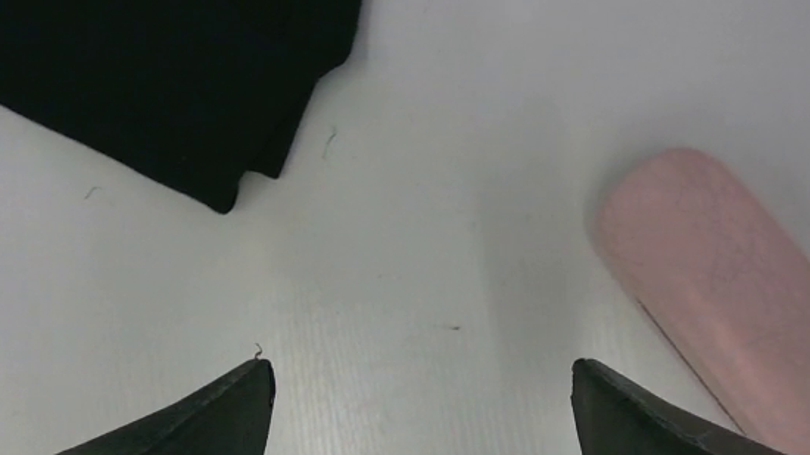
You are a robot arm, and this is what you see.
> The black cloth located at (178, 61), relative to the gripper: left side or right side? Answer in JSON.
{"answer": "left"}
> Given the gripper's current pointing direction, how far ahead of the fingertips is the black cloth? [centimetres] Answer in JSON.
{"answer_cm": 18.5}
> Looking at this frame, should the TCP go left to align with the pink case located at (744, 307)? Answer in JSON.
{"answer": false}
